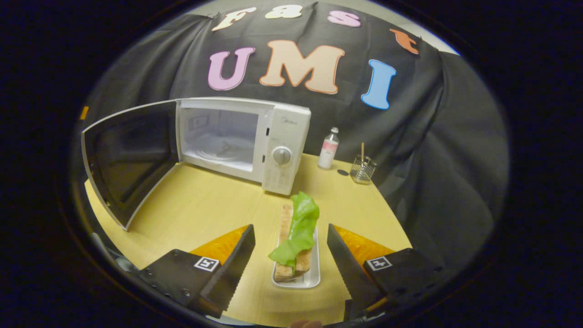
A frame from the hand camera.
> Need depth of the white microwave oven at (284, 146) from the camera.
Close to 32.6 centimeters.
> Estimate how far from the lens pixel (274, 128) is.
Roughly 30.6 centimeters from the viewpoint.
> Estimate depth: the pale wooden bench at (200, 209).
I'd say 28.3 centimeters.
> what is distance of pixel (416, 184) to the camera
64.0 centimeters, roughly.
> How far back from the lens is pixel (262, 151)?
I'd estimate 36.9 centimeters.
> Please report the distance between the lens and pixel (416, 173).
64.6 centimeters from the camera.
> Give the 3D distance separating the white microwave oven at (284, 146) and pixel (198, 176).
About 29.9 centimeters.
